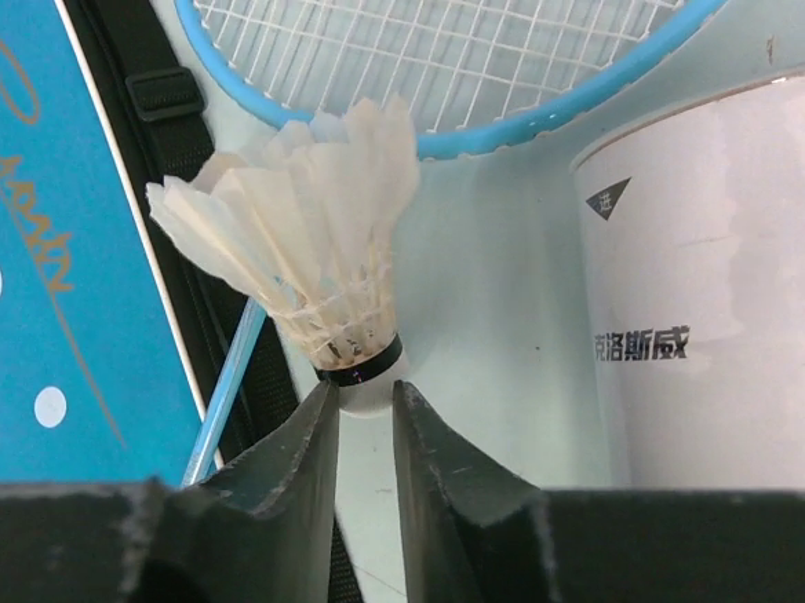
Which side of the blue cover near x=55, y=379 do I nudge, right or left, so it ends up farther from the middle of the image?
right
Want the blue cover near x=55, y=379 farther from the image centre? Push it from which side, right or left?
right
